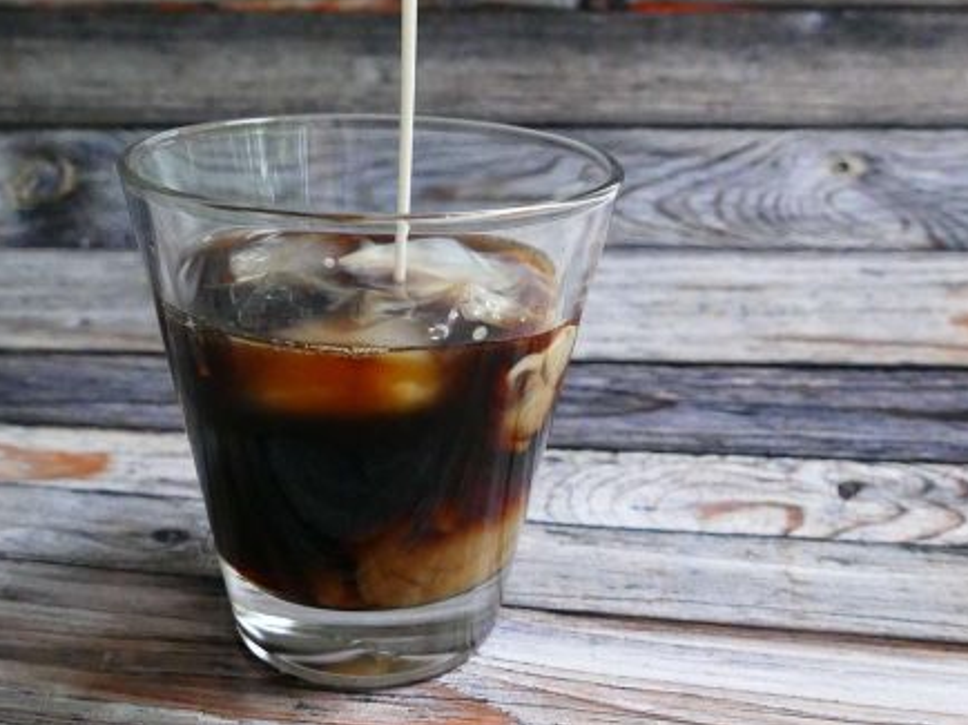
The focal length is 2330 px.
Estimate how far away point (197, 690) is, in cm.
41.4
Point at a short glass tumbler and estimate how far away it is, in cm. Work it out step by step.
Pixel: (366, 366)
Edges: (362, 688), (371, 117)
Size in pixels = √((371 - 362)² + (688 - 117)²) = 571 px
True size ≈ 9.9 cm
Depth = focal length · true size / size in pixels = 2330 · 9.9 / 571 = 40.4 cm
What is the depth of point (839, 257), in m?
0.578
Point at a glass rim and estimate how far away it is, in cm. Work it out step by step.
Pixel: (380, 217)
Edges: (117, 163), (621, 177)
Size in pixels = √((621 - 117)² + (177 - 163)²) = 504 px
True size ≈ 8.7 cm
Depth = focal length · true size / size in pixels = 2330 · 8.7 / 504 = 40.2 cm
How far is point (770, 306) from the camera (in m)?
0.576
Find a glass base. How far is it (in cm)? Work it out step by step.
Pixel: (362, 636)
Edges: (237, 632), (485, 639)
Size in pixels = √((485 - 237)² + (639 - 632)²) = 248 px
True size ≈ 4.4 cm
Depth = focal length · true size / size in pixels = 2330 · 4.4 / 248 = 41.3 cm
